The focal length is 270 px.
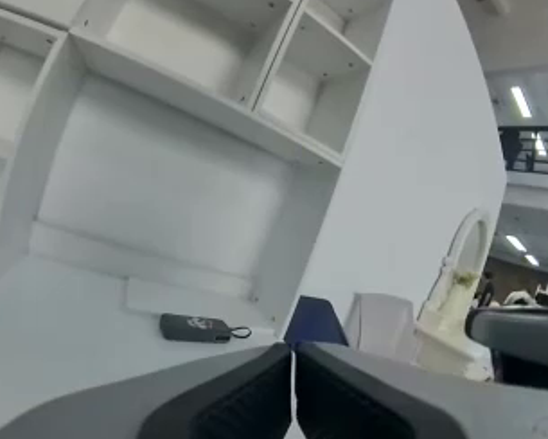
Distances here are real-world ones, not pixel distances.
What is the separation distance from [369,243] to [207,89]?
933 mm

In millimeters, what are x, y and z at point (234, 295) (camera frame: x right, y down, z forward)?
(-136, 259, 904)

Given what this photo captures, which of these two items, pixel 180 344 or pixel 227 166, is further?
pixel 227 166

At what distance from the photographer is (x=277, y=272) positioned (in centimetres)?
82.7

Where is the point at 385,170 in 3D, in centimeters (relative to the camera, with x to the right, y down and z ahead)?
(49.0, -21.9, 112.2)

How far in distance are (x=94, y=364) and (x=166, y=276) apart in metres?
0.423

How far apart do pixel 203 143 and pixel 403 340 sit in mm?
1340

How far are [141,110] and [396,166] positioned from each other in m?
1.042

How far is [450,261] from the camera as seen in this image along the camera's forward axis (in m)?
1.520

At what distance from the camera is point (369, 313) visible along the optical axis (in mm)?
1173

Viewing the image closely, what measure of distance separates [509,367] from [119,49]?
71.1cm

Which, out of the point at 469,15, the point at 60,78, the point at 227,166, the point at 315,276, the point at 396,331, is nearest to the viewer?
the point at 60,78

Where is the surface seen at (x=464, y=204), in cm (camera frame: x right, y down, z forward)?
(125.6, -9.6, 154.6)

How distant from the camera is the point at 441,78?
122.0 cm

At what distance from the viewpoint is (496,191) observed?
181.1 cm

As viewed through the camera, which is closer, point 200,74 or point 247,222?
point 200,74

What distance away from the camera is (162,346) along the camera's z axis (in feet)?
1.657

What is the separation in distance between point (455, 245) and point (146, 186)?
1.745 metres

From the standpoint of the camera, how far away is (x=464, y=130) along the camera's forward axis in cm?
141.2

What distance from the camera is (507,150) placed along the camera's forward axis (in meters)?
3.788

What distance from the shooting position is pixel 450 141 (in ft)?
4.398

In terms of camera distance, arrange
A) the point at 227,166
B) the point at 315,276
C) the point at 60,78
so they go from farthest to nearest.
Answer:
the point at 315,276
the point at 227,166
the point at 60,78

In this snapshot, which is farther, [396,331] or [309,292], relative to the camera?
[396,331]
